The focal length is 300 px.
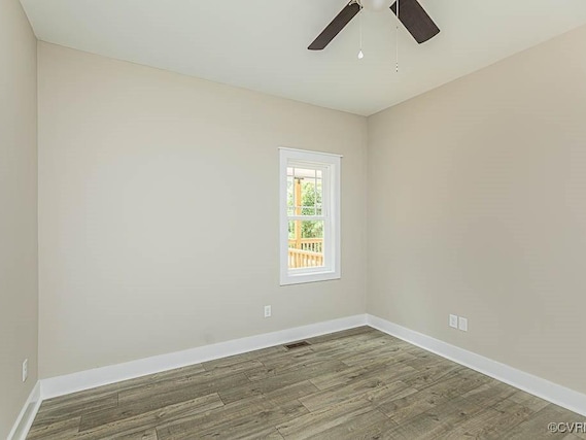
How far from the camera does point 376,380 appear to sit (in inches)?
106

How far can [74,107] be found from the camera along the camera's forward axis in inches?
96.5

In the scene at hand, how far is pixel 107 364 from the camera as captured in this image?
2.56 metres

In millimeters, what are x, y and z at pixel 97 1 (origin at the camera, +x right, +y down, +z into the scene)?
(-1283, -1428, 1949)

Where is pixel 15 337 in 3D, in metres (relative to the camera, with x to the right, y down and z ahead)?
(-1.73, 0.73, 1.84)

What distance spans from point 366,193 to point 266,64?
85.1 inches

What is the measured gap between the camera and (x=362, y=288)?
13.6 ft

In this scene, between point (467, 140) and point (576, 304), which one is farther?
point (467, 140)

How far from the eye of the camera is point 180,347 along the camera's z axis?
2893 millimetres

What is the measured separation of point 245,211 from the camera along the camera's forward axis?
3.27 meters

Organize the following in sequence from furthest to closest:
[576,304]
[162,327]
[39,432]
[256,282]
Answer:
[256,282], [162,327], [576,304], [39,432]

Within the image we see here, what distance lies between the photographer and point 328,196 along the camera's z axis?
157 inches

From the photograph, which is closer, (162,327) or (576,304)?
(576,304)

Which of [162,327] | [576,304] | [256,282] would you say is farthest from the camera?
[256,282]

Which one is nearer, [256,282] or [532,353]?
[532,353]

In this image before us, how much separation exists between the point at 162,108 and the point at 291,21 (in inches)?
56.1

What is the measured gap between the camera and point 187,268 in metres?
2.94

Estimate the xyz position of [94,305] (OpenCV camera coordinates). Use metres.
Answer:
(-1.69, 0.72, 2.52)

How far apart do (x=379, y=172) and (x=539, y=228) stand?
73.1 inches

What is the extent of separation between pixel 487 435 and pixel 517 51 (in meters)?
2.91

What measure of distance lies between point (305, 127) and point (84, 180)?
7.77 ft

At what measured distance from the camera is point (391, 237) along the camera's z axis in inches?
151

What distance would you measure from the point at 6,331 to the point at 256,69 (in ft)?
8.86
